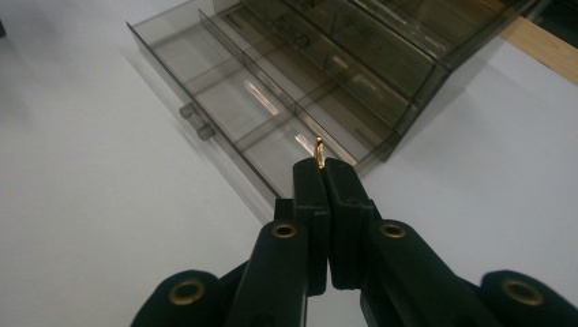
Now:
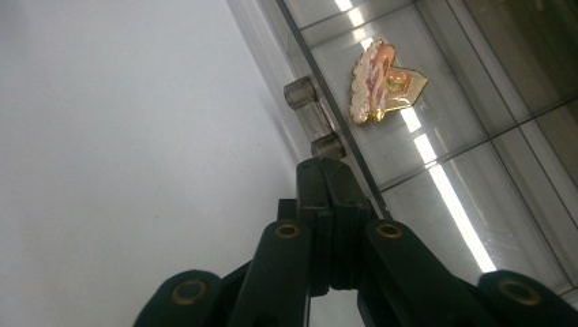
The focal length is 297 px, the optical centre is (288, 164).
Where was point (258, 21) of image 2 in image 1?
[165, 88]
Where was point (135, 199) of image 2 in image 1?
[103, 185]
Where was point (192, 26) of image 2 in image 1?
[128, 97]
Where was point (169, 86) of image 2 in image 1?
[118, 126]
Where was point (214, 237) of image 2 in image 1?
[153, 195]
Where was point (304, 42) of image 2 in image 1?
[191, 93]
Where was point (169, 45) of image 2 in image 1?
[116, 107]
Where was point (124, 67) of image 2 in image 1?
[91, 122]
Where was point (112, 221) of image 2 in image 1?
[89, 199]
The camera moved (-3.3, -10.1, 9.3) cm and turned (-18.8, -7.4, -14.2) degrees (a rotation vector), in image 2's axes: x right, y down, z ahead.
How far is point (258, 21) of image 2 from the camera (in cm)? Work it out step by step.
Match in image 1: (165, 88)
Lens distortion: small
With the camera's turn undone = (165, 88) rotated by (18.8, 7.4, 14.2) degrees = (229, -52)
Parallax in y = -52 - 21 = -73 px
Pixels from centre = -52 - 164 = -216 px
Depth = (focal length * move down - pixels from centre * move ahead) / parallax = (297 * (-10.1) - (-216) * 9.3) / (-73) = (-2999.7 - (-2008.8)) / (-73) = -990.9 / (-73) = 13.6 cm
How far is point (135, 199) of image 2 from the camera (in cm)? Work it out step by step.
Match in image 1: (103, 185)
Lens distortion: small
With the camera's turn undone = (103, 185) rotated by (18.8, 7.4, 14.2) degrees = (157, 47)
Parallax in y = 47 - 199 = -152 px
Pixels from centre = 47 - 164 = -117 px
Depth = (focal length * move down - pixels from centre * move ahead) / parallax = (297 * (-10.1) - (-117) * 9.3) / (-152) = (-2999.7 - (-1088.1)) / (-152) = -1911.6 / (-152) = 12.6 cm
